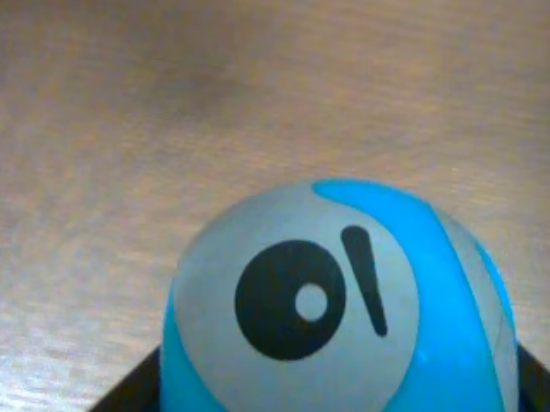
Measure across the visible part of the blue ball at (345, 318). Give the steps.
True size: about 4.7 cm
Edge pixels: (167, 318), (513, 318)
Size in the image = 513 - 167 = 346 px
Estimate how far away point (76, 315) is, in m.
0.175
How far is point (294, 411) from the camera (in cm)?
6.7
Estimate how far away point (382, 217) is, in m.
0.078
